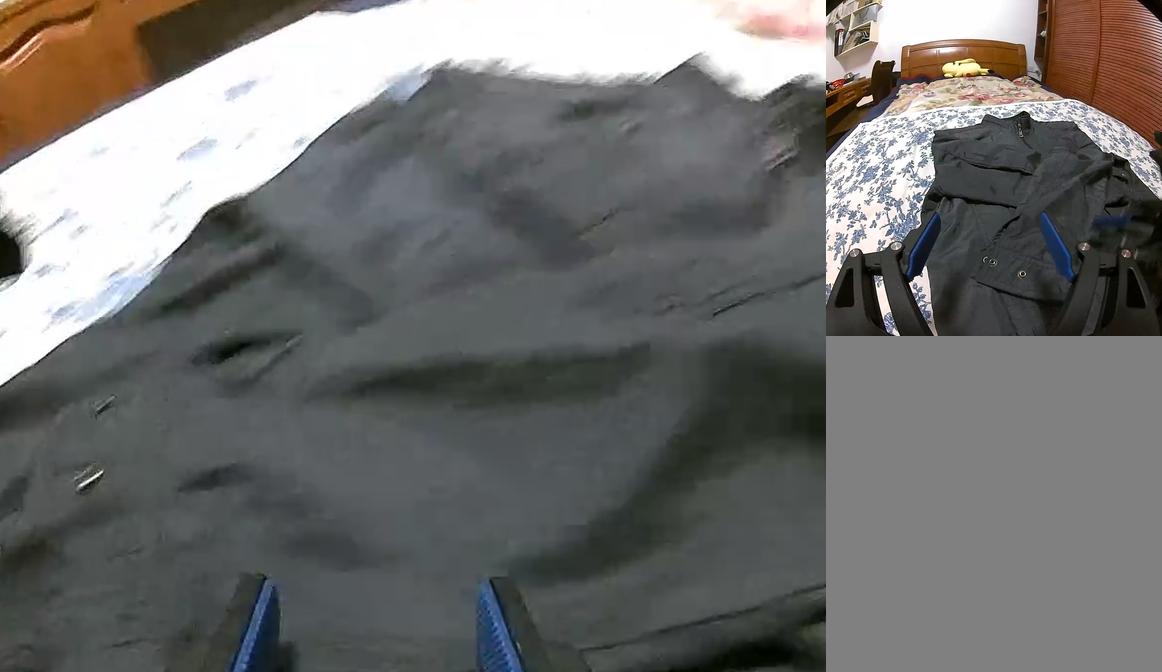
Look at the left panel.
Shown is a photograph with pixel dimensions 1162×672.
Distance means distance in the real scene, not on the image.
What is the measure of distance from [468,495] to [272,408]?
0.060 metres

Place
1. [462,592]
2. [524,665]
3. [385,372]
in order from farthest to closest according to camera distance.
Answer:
[385,372] → [462,592] → [524,665]

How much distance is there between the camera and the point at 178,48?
1.134 meters

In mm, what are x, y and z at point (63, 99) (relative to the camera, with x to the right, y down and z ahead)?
(-648, -480, 972)

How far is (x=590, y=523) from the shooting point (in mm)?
128

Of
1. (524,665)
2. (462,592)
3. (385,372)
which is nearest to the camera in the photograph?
(524,665)

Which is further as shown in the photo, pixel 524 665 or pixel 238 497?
pixel 238 497

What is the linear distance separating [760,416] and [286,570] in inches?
4.81

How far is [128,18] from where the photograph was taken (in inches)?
39.65

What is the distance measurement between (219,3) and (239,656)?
140.2 cm

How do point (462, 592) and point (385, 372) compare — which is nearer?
point (462, 592)

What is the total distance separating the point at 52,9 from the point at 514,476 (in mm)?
1197

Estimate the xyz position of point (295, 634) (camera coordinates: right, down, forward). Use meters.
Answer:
(-0.024, 0.062, 0.116)

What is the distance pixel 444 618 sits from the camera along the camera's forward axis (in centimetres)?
11.7

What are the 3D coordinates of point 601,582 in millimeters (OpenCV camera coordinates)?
(41, 51, 119)

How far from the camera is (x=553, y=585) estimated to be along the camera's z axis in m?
0.120

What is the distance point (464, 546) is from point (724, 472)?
6.6 centimetres

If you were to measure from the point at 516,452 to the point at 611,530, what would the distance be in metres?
0.031

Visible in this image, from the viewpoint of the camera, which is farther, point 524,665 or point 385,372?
point 385,372

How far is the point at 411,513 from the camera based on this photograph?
0.452 ft

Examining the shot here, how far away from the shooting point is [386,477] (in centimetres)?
14.6

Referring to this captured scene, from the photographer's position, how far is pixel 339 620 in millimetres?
118

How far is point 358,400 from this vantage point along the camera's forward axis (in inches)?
6.52
